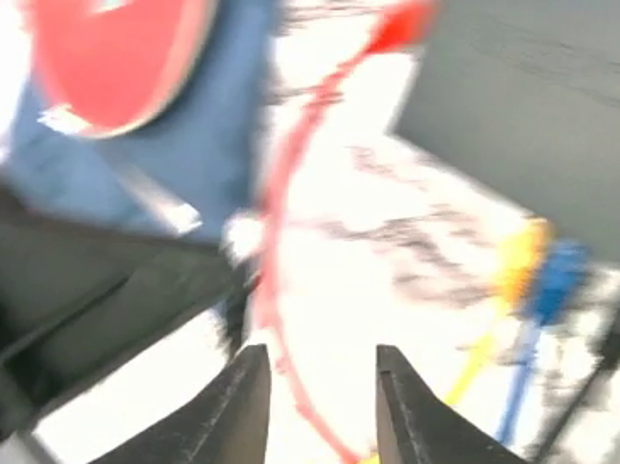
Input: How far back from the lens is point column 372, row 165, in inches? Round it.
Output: 12 inches
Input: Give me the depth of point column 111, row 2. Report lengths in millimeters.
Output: 430 millimeters
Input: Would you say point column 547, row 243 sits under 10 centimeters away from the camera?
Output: No
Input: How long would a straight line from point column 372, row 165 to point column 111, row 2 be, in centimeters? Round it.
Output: 23 centimeters
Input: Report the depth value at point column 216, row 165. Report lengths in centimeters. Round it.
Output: 36 centimeters
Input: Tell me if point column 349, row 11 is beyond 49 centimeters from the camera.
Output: No
